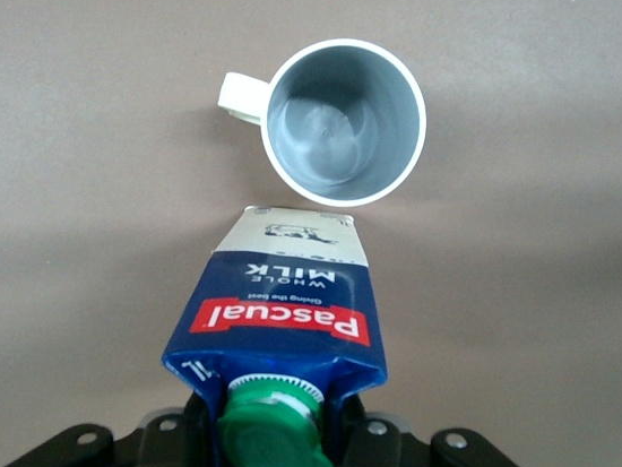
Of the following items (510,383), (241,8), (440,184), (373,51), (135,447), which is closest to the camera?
(135,447)

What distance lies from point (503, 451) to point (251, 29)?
38.8cm

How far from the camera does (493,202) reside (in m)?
0.328

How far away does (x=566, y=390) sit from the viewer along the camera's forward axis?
1.178 ft

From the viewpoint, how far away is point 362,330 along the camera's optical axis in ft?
0.434

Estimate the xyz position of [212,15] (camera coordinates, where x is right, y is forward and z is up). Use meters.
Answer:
(-0.067, 0.296, 0.147)

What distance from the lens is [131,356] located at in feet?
1.098

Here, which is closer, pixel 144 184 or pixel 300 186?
pixel 300 186

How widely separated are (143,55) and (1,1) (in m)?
0.096

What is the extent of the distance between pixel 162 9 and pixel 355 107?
0.147 metres

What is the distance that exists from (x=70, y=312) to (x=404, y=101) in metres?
0.281

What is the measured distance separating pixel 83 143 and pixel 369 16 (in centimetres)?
21.7

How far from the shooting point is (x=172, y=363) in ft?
0.393

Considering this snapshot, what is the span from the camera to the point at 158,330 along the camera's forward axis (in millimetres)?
332

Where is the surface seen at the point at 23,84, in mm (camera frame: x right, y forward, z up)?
(-197, 297, 102)

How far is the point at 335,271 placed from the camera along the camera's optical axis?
16.3 centimetres

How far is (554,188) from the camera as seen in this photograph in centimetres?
32.8

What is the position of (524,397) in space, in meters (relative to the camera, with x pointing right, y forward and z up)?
(0.176, 0.358, -0.135)

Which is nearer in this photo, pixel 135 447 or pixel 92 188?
pixel 135 447

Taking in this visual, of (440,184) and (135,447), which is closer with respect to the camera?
(135,447)

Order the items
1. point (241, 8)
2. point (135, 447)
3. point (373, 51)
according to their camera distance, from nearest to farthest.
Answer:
1. point (135, 447)
2. point (373, 51)
3. point (241, 8)

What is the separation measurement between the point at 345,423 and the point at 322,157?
0.225 meters

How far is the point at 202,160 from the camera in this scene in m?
0.312
